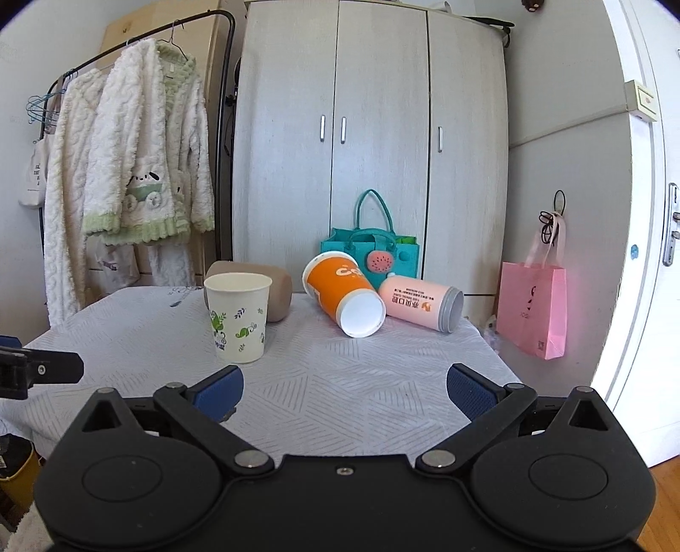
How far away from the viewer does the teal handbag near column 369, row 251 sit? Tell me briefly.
0.927 meters, roughly.
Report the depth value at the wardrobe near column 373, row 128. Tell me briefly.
That's 1.008 meters.
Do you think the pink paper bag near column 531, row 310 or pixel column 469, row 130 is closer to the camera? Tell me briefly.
Looks like the pink paper bag near column 531, row 310.
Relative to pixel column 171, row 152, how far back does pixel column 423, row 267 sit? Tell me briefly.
Around 0.383 meters deeper.
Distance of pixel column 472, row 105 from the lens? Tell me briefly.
Estimated at 0.995 meters.
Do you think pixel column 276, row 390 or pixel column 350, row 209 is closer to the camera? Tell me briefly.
That's pixel column 276, row 390.
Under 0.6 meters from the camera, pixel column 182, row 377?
yep
